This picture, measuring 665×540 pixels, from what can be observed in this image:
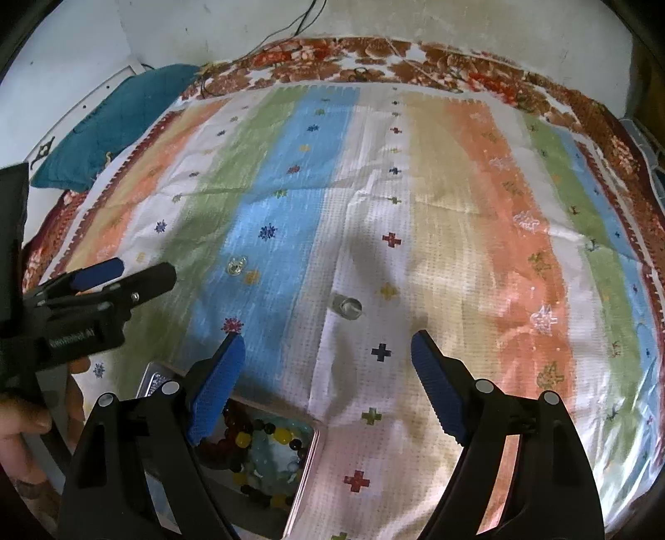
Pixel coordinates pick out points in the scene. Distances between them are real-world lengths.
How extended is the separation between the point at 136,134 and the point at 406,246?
81.2cm

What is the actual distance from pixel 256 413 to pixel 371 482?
0.359 ft

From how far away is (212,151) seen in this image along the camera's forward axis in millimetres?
400

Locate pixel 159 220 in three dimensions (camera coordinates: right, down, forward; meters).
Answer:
(-0.268, -0.080, 0.328)

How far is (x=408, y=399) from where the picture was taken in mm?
184

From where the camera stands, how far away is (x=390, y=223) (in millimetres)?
272

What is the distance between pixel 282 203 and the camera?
30.8 centimetres

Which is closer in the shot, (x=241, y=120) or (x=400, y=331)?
(x=400, y=331)

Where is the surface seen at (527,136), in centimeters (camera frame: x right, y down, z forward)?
(41.8, -28.9, 36.9)

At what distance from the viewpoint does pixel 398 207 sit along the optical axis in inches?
11.15

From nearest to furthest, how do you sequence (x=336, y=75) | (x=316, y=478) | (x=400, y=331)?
(x=316, y=478), (x=400, y=331), (x=336, y=75)

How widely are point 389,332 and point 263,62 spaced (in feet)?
2.949

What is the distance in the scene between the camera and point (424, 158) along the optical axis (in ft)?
1.081

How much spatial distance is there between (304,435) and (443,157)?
1.271ft

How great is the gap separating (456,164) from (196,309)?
1.275ft

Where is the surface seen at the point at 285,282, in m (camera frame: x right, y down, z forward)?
(-0.047, 0.010, 0.256)

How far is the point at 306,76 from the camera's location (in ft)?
1.793

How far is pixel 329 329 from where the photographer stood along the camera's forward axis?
0.225 metres

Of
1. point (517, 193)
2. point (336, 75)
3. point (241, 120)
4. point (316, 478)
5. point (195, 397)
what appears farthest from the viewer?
point (336, 75)

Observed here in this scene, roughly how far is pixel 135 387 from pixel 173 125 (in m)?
0.656

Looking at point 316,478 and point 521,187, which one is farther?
point 521,187

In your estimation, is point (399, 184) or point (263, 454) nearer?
point (263, 454)

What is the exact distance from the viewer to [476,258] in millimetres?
244
